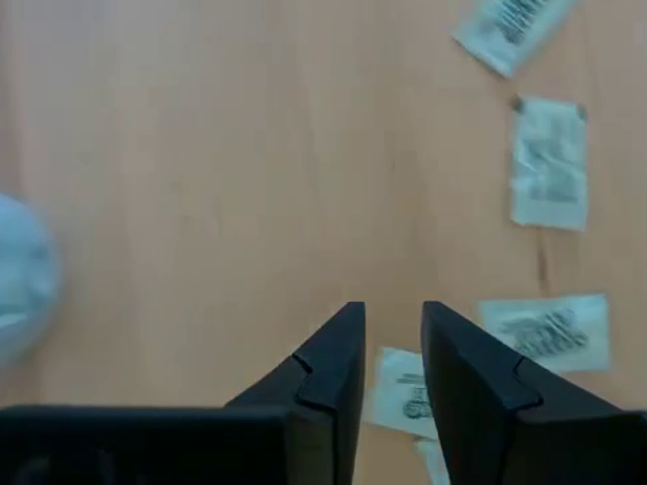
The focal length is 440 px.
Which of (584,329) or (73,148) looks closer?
(584,329)

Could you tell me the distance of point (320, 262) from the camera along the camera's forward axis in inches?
7.87

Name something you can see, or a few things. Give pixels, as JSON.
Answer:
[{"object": "packet", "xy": [391, 391]}]

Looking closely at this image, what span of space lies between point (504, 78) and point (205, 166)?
0.147m

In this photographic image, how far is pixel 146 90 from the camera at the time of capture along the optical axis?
0.220 metres

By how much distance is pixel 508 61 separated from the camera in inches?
7.88

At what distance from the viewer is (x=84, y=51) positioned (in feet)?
0.743

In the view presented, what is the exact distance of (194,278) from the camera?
206mm

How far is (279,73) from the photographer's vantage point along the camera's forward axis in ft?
0.700

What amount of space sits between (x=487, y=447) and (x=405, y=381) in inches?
5.13

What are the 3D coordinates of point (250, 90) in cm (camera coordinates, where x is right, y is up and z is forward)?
(-3.5, 7.3, 21.4)

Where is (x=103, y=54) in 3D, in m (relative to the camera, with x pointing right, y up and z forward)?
(-0.109, 0.094, 0.225)

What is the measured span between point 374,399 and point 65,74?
9.36 inches

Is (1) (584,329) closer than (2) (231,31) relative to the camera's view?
Yes

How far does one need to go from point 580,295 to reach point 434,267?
0.216ft

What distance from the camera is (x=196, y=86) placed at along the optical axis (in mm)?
217

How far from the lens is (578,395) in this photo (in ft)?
0.191
